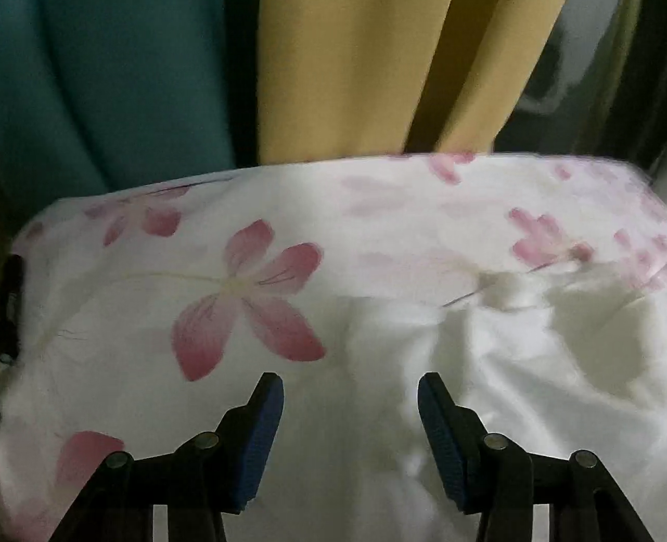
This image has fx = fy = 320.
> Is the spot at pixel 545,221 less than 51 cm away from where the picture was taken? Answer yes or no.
Yes
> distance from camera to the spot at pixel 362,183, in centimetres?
26.0 cm
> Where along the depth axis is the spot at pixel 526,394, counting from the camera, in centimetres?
13.9 cm
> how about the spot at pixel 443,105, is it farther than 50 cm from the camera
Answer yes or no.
No
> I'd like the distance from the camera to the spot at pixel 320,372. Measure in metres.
0.149 m
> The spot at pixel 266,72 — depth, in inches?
7.5 in
